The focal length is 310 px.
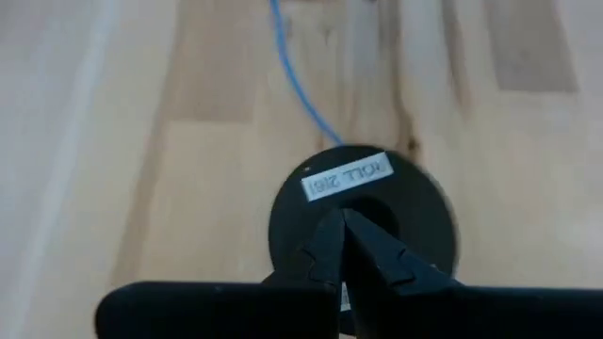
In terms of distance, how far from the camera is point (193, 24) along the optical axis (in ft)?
0.591

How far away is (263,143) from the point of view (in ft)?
0.514

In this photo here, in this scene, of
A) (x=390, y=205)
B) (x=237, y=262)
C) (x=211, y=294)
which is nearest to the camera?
(x=211, y=294)

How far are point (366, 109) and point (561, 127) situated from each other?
106 millimetres

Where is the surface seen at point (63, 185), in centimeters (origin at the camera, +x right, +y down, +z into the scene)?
(-11.8, 0.6, 14.9)

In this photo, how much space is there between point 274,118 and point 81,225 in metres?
0.106

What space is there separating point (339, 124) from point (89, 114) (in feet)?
0.437

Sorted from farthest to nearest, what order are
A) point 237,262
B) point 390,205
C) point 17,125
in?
point 17,125 → point 237,262 → point 390,205

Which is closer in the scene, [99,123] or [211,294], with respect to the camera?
[211,294]

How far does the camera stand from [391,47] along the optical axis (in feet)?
0.579

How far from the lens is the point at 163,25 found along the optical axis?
0.180 metres

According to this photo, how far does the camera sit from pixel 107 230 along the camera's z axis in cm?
14.2

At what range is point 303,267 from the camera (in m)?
0.064

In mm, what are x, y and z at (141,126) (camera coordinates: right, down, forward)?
(-85, -24, 159)

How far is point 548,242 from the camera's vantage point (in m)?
0.144

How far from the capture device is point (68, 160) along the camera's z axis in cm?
15.3

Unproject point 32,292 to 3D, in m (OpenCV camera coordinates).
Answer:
(-0.120, 0.053, 0.133)

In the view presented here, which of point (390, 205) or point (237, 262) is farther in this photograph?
point (237, 262)

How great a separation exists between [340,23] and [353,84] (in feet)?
0.141

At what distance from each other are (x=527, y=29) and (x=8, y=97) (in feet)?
0.984

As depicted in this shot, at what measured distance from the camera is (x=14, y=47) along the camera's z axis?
0.175 meters

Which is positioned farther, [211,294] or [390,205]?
[390,205]
